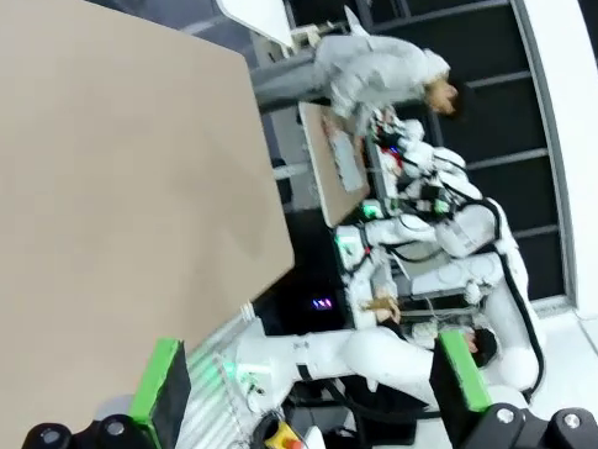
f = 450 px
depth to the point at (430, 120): 4.566 m.
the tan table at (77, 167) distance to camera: 0.545 m.
